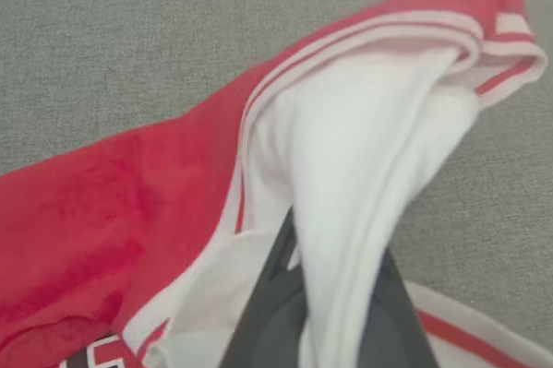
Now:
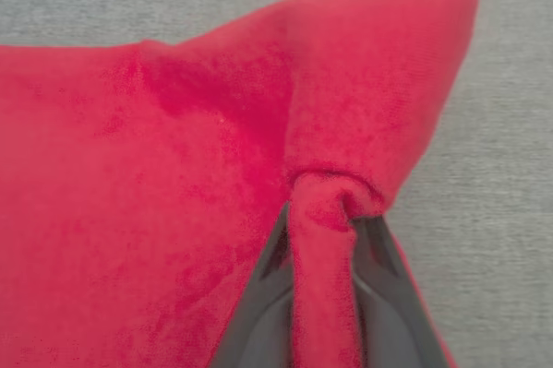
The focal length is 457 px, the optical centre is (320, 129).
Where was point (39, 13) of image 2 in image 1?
out of view
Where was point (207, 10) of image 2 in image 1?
[94, 87]
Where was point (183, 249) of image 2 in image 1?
[80, 282]
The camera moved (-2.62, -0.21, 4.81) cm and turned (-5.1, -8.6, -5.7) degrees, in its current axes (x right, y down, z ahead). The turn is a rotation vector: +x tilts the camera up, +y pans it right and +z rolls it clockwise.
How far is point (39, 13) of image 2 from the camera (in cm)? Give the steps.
Match in image 1: out of view, so can't triangulate
Depth by eye ≈ 17.6 cm
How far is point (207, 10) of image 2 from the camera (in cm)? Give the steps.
Match in image 1: (94, 87)
Lens distortion: small
With the camera's turn undone = (94, 87) rotated by (5.1, 8.6, 5.7) degrees = (178, 31)
Disparity in x = 178 - 207 = -29 px
Pixels from centre = 178 - 320 = -142 px
Depth = (focal length · move right - pixels from centre · move ahead) / disparity = (457 · (-2.62) - (-142) · 4.81) / (-29) = (-1197.34 - (-683.02)) / (-29) = -514.32 / (-29) = 17.7 cm
